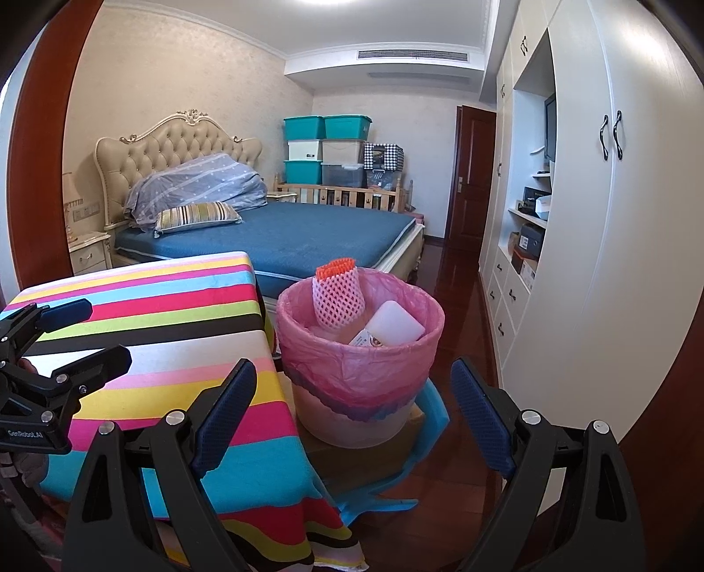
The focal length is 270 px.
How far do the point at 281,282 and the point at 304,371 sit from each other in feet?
2.40

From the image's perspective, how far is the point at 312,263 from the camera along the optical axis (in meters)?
0.98

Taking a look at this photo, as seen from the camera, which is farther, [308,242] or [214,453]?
[308,242]

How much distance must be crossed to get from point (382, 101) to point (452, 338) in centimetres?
367.2

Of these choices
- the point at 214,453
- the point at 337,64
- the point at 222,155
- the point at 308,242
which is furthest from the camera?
the point at 337,64

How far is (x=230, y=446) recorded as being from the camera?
186 millimetres

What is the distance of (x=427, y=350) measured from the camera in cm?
31.1

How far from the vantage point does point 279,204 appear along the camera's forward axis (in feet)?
7.96

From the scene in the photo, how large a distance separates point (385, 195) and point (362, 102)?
6.140 feet

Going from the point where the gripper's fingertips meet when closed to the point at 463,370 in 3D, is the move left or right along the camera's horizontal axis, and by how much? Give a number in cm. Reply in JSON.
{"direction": "right", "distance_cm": 4.5}

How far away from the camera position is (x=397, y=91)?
3.29 metres

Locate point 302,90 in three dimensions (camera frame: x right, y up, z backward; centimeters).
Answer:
(-83.8, 321.3, -343.1)

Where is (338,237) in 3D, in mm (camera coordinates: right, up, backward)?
(-80, 264, -1330)

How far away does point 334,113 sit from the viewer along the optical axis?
375.8 cm

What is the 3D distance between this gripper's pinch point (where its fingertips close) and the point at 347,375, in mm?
161

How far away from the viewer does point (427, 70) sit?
255.3 cm

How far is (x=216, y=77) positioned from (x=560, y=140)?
3.13m

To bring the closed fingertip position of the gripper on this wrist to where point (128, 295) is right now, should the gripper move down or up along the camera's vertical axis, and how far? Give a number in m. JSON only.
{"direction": "up", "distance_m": 0.028}

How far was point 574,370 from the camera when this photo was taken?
0.49 m

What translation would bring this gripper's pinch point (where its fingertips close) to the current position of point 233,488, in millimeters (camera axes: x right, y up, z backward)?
(-93, -114, -21)

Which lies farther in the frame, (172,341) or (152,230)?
(152,230)

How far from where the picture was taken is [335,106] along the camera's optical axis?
12.146ft

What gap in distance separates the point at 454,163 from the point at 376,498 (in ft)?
12.89

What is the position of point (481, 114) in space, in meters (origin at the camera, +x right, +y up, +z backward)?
(1.757, 2.440, -2.877)

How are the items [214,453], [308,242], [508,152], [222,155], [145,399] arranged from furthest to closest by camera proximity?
[222,155], [508,152], [308,242], [145,399], [214,453]

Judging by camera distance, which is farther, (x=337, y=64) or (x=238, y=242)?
(x=337, y=64)

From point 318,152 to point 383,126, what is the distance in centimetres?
118.2
